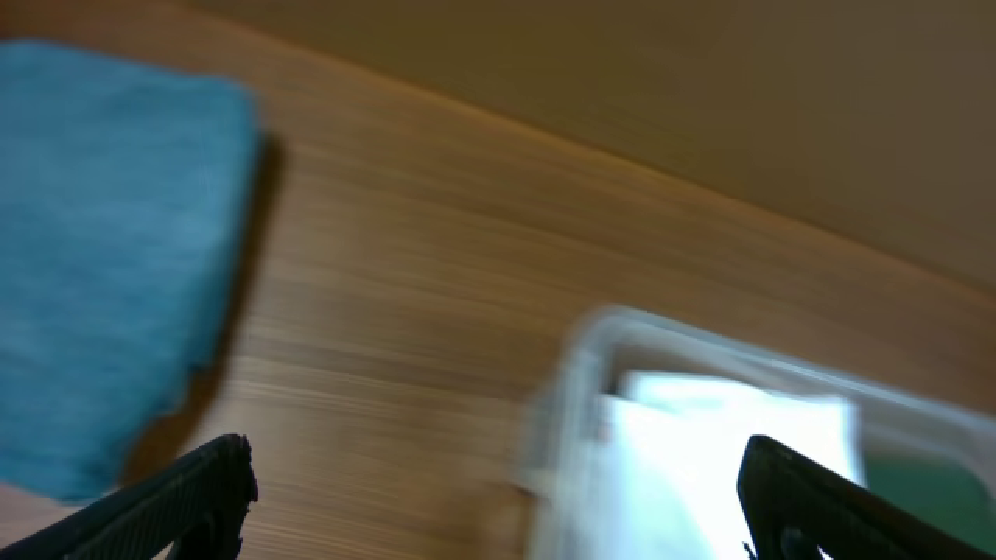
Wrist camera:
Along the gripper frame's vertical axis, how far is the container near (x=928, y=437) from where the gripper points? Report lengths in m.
Down 0.146 metres
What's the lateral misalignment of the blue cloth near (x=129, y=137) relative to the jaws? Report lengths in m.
Left 0.223 metres
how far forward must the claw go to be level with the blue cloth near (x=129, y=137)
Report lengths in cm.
23.8 centimetres
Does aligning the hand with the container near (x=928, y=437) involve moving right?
Yep
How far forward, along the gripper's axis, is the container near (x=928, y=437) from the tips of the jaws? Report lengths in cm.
16.0 centimetres
